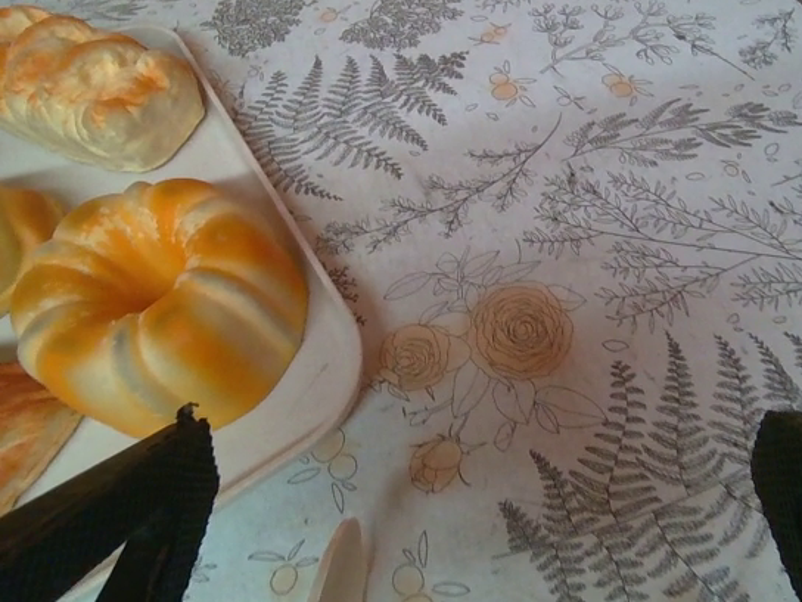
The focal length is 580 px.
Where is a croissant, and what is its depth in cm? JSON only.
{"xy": [112, 104], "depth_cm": 23.8}
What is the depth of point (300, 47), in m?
0.316
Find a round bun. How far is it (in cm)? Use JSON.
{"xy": [162, 300], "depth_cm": 17.8}
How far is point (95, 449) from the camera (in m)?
0.200
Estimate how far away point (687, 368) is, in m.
0.205
